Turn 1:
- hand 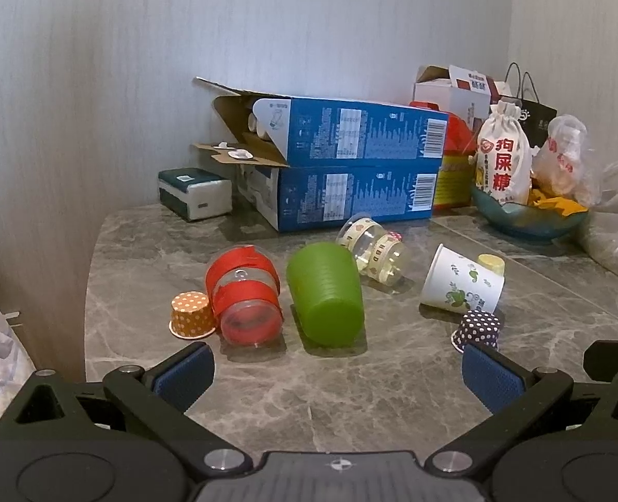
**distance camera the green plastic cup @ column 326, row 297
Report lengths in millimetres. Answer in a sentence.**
Relative to the camera, the green plastic cup @ column 326, row 297 sits at a depth of 323 mm.

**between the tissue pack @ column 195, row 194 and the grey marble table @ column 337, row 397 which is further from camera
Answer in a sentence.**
Ranking the tissue pack @ column 195, row 194 and the grey marble table @ column 337, row 397 by depth, the farther comes out as the tissue pack.

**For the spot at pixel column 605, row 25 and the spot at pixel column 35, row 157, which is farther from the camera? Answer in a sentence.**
Of the two, the spot at pixel column 605, row 25 and the spot at pixel column 35, row 157, the farther is the spot at pixel column 605, row 25.

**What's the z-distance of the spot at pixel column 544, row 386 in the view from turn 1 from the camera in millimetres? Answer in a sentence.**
From where the picture was taken, the spot at pixel column 544, row 386 in the view from turn 1 is about 78 mm away.

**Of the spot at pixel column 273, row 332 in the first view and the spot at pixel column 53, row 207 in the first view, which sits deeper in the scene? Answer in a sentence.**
For the spot at pixel column 273, row 332 in the first view versus the spot at pixel column 53, row 207 in the first view, the deeper object is the spot at pixel column 53, row 207 in the first view.

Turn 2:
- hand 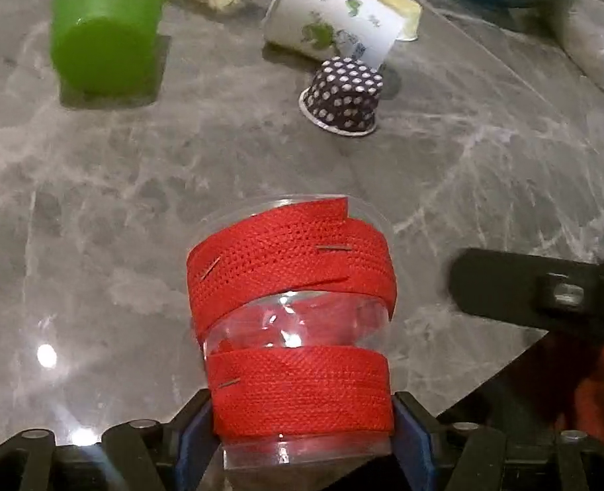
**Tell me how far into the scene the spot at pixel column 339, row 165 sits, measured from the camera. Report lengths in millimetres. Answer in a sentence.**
The spot at pixel column 339, row 165 has a depth from the camera of 266 mm.

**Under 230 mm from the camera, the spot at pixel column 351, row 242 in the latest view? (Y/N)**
Y.

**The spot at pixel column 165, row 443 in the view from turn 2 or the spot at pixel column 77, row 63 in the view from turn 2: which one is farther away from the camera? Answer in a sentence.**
Looking at the spot at pixel column 165, row 443 in the view from turn 2 and the spot at pixel column 77, row 63 in the view from turn 2, the one further back is the spot at pixel column 77, row 63 in the view from turn 2.

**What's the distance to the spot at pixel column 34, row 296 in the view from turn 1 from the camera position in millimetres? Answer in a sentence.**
Looking through the camera, the spot at pixel column 34, row 296 in the view from turn 1 is about 657 mm away.

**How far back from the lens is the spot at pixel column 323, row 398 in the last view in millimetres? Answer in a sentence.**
From where the picture was taken, the spot at pixel column 323, row 398 in the last view is about 119 mm away.

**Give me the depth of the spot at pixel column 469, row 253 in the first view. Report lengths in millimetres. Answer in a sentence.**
The scene depth at the spot at pixel column 469, row 253 in the first view is 558 mm.

